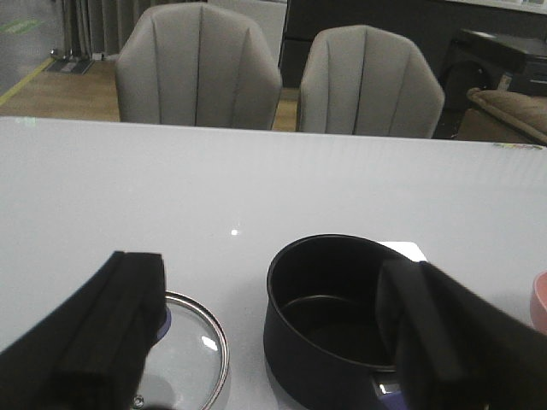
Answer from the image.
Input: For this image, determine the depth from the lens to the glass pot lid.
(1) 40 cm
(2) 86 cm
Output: 1
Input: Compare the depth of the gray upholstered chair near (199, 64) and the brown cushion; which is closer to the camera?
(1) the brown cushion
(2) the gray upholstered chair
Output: 2
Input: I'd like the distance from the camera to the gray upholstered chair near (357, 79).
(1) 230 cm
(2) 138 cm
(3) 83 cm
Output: 2
